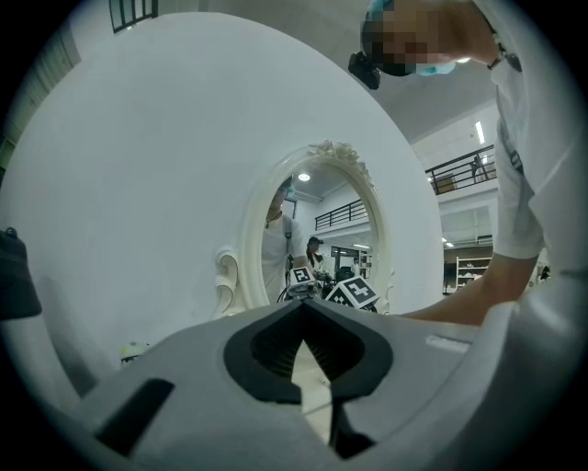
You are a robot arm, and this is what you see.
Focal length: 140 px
Query: Please report the distance between the lens and point (x=394, y=209). [cm] Roughly is fine. Format: JSON
Result: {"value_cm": 58}
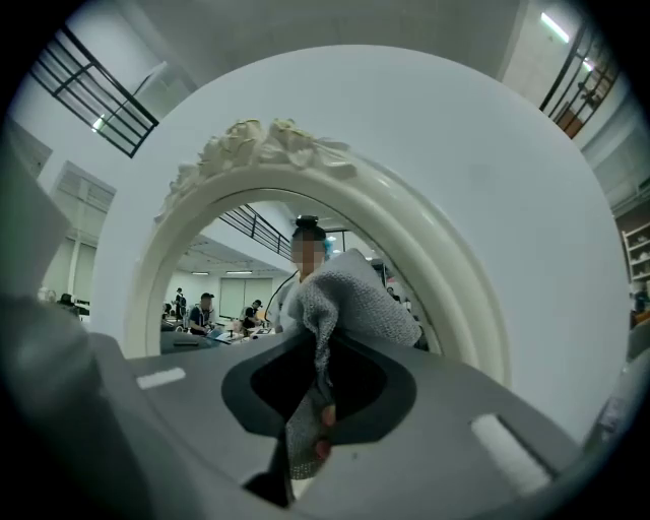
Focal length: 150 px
Query: Please report the distance between the lens and point (x=281, y=130). [cm] Roughly is fine. Format: JSON
Result: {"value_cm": 13}
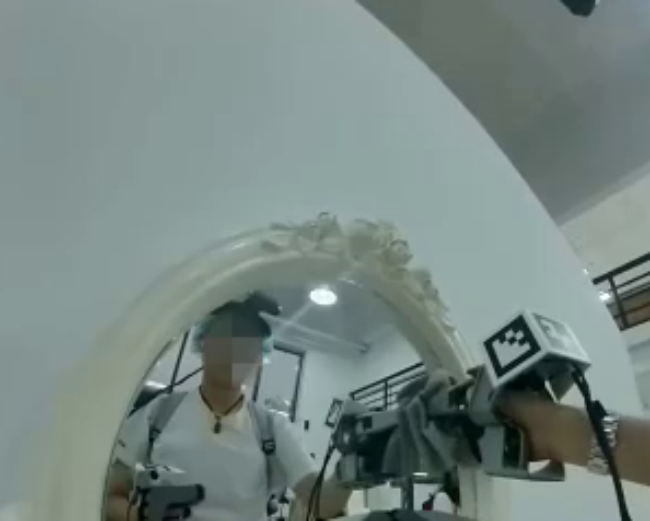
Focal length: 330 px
Query: Please report the distance between the lens and point (x=386, y=75). [cm] Roughly is fine. Format: JSON
Result: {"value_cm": 99}
